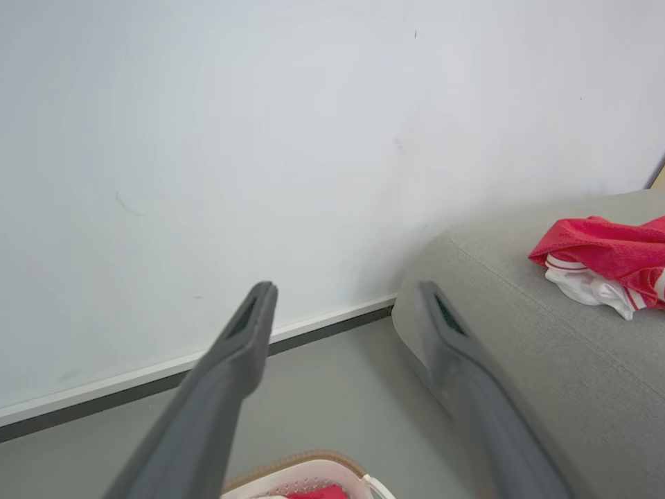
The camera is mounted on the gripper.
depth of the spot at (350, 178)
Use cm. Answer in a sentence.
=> The spot at (350, 178) is at a depth of 58.1 cm.
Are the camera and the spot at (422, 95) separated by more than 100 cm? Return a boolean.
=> False
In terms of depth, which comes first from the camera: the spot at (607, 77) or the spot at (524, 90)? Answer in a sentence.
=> Comparing how far the spot at (607, 77) and the spot at (524, 90) are from the camera, the nearer is the spot at (524, 90).
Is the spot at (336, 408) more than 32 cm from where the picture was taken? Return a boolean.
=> True
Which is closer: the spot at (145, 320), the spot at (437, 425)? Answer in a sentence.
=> Weighing the spot at (145, 320) against the spot at (437, 425) for camera distance, the nearer is the spot at (145, 320).
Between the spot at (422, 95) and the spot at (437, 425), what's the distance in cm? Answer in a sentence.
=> In the real scene, the spot at (422, 95) and the spot at (437, 425) are separated by 59.5 cm, point to point.
